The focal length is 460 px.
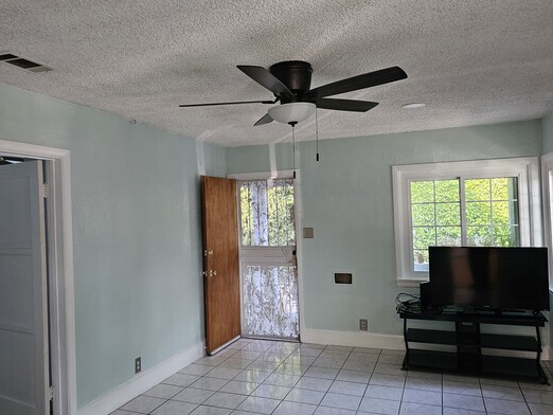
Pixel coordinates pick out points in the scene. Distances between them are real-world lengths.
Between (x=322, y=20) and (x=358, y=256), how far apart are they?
354cm

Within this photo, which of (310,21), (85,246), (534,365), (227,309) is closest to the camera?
(310,21)

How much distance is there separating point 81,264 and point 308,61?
220cm

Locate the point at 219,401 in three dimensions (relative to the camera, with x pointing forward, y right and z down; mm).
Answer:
(3798, -474, 1623)

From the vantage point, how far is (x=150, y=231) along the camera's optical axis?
4.24 meters

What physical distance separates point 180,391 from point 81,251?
5.23ft

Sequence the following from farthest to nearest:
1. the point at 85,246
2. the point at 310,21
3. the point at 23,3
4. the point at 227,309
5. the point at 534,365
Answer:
the point at 227,309 → the point at 534,365 → the point at 85,246 → the point at 310,21 → the point at 23,3

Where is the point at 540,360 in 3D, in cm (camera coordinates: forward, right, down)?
(455, 254, 147)

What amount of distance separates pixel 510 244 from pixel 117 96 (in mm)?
4047

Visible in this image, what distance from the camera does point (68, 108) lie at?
3318 mm

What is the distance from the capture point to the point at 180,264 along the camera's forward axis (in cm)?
474

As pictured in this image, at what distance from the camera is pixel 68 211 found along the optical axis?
3273 mm

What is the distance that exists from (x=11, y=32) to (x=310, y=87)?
176 centimetres

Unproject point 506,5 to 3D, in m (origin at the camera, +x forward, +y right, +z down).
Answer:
(2.05, 0.99, -0.87)

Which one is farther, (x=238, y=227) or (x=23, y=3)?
(x=238, y=227)

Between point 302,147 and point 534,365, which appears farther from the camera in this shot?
point 302,147

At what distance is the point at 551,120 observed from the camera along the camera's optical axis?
4329 millimetres

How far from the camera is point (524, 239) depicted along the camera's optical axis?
4760 millimetres

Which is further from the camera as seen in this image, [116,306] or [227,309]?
[227,309]

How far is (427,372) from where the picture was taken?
176 inches

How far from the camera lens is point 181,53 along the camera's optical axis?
244 cm

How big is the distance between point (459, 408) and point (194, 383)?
2261 millimetres

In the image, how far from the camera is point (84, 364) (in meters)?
3.39
